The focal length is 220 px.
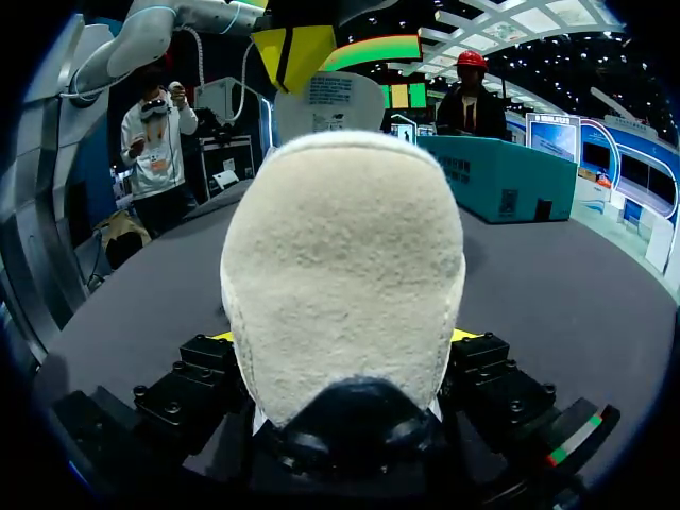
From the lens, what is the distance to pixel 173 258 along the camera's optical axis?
0.833 ft

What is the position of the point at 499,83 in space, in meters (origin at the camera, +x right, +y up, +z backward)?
(4.697, 4.880, -4.251)

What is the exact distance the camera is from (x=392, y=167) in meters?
0.05

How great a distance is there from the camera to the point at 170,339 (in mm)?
130

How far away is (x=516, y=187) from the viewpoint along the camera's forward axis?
0.29 m

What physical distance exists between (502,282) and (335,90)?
0.22 meters

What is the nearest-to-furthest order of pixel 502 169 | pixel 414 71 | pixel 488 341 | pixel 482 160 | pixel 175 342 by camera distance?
pixel 488 341 < pixel 175 342 < pixel 502 169 < pixel 482 160 < pixel 414 71

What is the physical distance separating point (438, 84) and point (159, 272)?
283.69 inches

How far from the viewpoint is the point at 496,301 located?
161 millimetres

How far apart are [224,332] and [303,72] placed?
178 millimetres

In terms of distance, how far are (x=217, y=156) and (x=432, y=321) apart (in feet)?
7.43

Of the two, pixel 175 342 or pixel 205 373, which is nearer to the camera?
pixel 205 373

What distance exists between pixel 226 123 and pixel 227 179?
65.0cm

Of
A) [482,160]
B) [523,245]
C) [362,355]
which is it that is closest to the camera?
[362,355]

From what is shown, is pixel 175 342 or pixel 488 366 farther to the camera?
pixel 175 342

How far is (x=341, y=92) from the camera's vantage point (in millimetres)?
102

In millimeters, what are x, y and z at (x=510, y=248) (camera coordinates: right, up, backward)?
(221, -5, -242)

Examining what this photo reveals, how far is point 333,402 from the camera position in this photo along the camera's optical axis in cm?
4.9

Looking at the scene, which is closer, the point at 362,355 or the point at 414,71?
the point at 362,355

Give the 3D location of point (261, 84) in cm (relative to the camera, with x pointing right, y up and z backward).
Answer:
(-209.5, 404.4, -436.2)

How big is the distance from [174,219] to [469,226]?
4.475 feet

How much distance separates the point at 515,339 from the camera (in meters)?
0.12

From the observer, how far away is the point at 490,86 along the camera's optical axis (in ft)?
14.86
